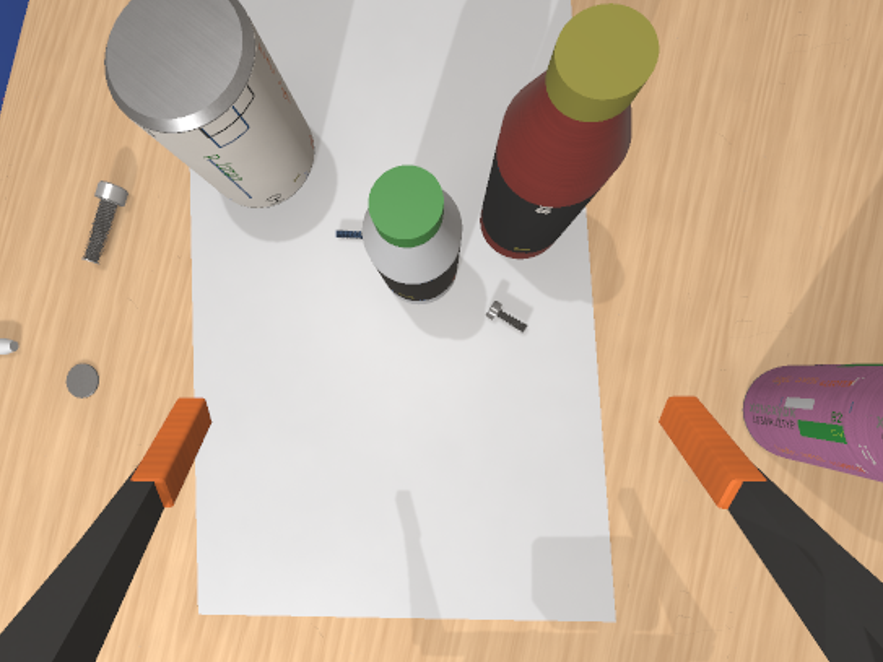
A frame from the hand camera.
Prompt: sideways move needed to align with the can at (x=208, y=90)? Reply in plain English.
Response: The side offset from the fingertips to the can at (x=208, y=90) works out to 0.092 m to the left.

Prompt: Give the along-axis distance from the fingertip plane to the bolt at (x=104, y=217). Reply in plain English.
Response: Measured along the approach axis, the fingertips are short of the bolt at (x=104, y=217) by 0.229 m.

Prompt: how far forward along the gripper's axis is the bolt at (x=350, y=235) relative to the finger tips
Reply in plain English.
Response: Looking down the gripper's axis, the fingertips are behind the bolt at (x=350, y=235) by 0.210 m.

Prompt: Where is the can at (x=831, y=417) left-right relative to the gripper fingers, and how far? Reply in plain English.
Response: Relative to the jaws, the side-to-side position of the can at (x=831, y=417) is 0.186 m to the right.

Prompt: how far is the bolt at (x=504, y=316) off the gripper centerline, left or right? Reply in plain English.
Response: Seen from the wrist camera, the bolt at (x=504, y=316) is offset from the fingertips by 0.060 m to the right.

